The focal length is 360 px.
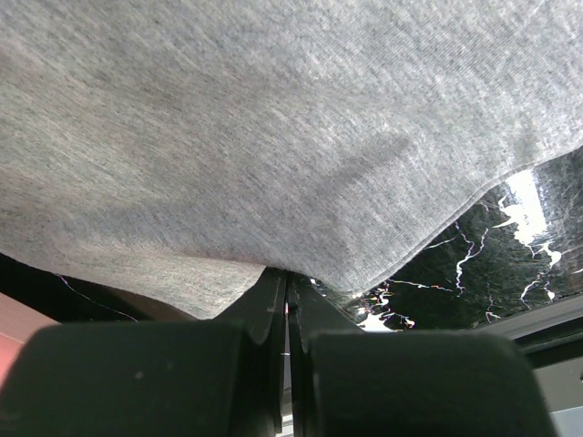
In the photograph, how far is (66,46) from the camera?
0.100 m

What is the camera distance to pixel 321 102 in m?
0.113

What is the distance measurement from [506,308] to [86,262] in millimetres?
212

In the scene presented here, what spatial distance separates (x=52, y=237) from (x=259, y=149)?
0.315 ft

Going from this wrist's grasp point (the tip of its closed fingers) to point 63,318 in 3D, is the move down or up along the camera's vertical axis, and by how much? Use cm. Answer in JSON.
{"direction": "down", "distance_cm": 3.4}

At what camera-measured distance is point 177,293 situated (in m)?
0.169

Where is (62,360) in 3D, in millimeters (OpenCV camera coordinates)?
(-21, 13, 32)

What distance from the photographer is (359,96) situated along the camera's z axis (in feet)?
0.368

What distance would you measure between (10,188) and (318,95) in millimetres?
118

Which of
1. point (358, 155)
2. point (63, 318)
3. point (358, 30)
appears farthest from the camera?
point (63, 318)

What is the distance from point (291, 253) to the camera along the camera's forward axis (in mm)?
146

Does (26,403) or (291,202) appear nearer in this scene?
(26,403)

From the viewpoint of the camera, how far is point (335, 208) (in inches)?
5.32

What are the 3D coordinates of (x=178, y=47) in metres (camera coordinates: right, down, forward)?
(-0.032, -0.049, 0.100)

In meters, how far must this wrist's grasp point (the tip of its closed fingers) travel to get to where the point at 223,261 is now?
0.029

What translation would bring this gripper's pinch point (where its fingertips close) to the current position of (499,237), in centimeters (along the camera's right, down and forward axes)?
(9.2, -1.3, 0.5)

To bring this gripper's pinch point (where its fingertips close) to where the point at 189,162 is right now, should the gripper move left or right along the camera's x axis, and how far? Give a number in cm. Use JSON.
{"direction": "left", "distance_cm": 3.5}

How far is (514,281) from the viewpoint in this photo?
0.176 meters

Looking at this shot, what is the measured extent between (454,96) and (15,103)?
13.9cm

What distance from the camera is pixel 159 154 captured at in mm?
126

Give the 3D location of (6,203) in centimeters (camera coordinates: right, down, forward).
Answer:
(-11.1, -0.7, 13.6)

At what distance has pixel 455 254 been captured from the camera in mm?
162

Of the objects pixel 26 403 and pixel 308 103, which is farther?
pixel 308 103

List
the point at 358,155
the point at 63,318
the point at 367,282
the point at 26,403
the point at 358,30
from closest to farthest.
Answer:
the point at 26,403 < the point at 358,30 < the point at 358,155 < the point at 367,282 < the point at 63,318

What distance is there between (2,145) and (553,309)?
266mm

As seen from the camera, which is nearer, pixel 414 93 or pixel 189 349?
pixel 189 349

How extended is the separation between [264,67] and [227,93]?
15 mm
